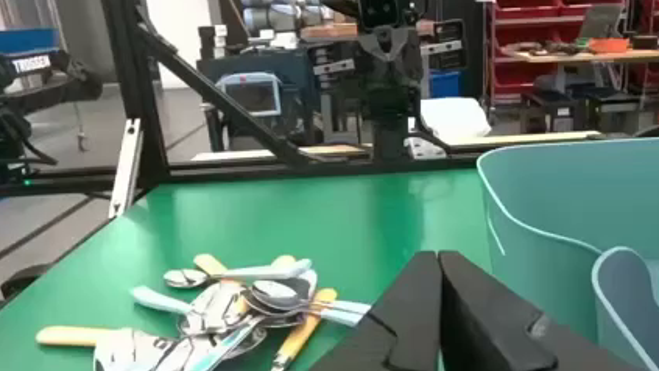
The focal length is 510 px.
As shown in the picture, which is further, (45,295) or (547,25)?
(547,25)

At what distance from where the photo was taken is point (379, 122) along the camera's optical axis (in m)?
0.742

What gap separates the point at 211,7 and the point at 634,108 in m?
3.917

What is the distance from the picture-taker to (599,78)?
298.7 cm

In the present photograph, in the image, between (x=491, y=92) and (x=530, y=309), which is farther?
(x=491, y=92)

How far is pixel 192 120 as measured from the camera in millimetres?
4721

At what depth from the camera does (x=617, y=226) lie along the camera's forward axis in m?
0.413

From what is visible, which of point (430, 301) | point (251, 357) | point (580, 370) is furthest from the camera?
point (251, 357)

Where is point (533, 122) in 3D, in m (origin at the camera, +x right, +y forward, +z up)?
(1.262, 2.990, 0.389)

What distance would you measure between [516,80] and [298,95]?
2274 millimetres

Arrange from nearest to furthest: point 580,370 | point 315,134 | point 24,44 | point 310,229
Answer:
point 580,370, point 310,229, point 315,134, point 24,44

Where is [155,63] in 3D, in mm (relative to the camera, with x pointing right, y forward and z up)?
(-266, 815, 189)

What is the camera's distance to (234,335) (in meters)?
0.372

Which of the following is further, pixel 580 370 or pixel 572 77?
pixel 572 77

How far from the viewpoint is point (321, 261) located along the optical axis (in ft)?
1.656

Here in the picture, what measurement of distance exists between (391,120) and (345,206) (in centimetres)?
17.4

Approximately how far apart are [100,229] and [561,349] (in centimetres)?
65.7

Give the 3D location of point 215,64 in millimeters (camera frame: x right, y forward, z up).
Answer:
(-585, 2729, 632)

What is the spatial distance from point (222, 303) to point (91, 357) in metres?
0.099

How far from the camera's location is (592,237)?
41.7 cm

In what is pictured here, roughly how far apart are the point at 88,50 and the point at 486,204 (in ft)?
17.229

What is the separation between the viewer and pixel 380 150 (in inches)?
29.50

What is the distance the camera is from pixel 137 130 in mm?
754
